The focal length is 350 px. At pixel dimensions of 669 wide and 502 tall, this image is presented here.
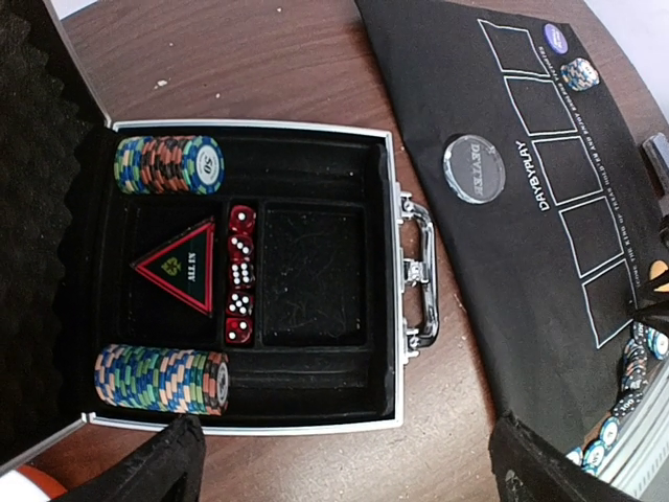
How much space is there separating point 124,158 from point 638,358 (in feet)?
1.67

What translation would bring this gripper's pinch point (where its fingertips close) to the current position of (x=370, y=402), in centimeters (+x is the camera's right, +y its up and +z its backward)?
(1.6, -4.2, -12.9)

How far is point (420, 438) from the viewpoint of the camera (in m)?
0.24

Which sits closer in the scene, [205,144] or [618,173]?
[205,144]

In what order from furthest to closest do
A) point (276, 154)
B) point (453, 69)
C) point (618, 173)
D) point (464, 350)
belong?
point (618, 173) → point (453, 69) → point (464, 350) → point (276, 154)

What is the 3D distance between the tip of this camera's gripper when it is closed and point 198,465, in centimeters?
4.6

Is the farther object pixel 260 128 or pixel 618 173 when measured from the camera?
pixel 618 173

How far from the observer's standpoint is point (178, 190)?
21.1 centimetres

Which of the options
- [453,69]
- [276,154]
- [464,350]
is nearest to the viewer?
[276,154]

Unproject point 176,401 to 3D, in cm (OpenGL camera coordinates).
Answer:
(-9.7, -8.0, -17.5)

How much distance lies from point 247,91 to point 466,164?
0.639 feet

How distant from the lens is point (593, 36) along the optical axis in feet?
1.35

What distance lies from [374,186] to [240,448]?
20.7cm

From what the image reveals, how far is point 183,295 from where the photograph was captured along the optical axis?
216 mm

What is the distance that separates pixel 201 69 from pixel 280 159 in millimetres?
123

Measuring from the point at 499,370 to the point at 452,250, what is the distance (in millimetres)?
106

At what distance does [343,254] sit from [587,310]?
0.26 meters

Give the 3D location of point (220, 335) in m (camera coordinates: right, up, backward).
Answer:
(-0.078, -0.047, -0.209)

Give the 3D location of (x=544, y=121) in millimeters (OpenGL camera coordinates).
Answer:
(218, 152, -323)

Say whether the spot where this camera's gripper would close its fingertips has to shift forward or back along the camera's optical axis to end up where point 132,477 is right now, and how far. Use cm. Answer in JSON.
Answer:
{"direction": "back", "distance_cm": 3.6}

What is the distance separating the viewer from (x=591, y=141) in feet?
1.12

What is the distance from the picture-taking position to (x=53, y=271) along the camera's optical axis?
0.525 feet

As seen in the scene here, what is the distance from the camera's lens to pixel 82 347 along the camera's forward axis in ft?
0.55

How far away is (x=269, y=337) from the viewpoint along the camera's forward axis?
0.740ft

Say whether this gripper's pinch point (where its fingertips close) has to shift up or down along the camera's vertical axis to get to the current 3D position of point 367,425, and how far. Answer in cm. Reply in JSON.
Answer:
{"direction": "down", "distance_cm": 5.1}

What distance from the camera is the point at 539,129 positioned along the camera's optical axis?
0.32 metres

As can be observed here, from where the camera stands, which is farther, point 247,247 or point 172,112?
point 172,112
